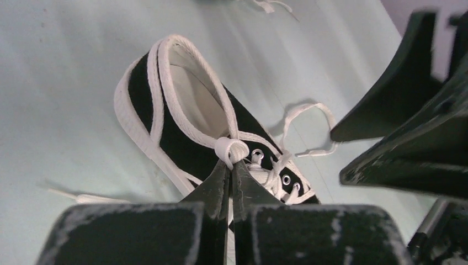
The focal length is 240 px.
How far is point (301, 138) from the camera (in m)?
0.294
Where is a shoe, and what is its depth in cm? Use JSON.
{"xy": [184, 118], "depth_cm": 15.0}
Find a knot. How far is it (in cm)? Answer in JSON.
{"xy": [231, 148], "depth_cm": 12.6}
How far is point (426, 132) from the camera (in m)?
0.138
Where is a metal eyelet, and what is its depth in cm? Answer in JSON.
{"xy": [286, 179], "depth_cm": 20.0}
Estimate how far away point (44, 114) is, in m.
0.178
